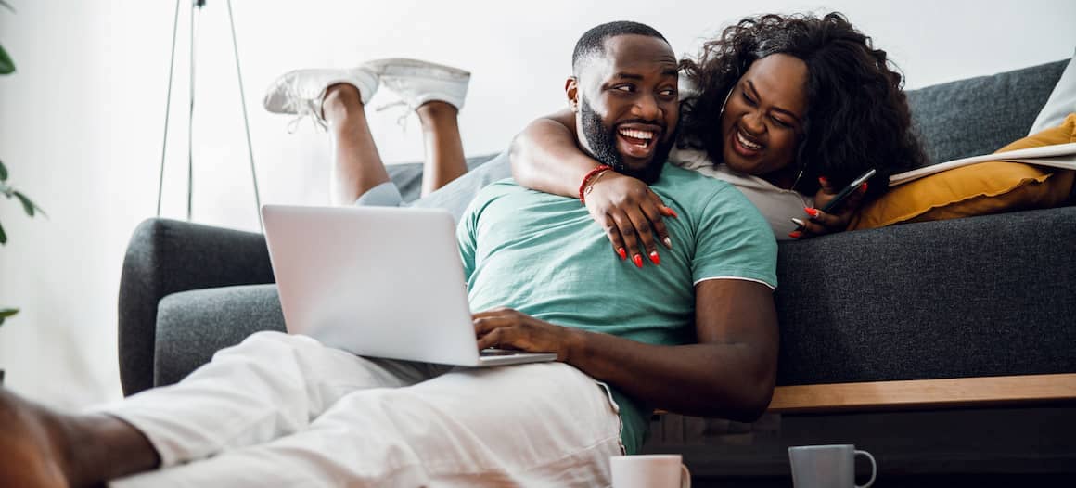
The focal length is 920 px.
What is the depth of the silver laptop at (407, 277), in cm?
118.2
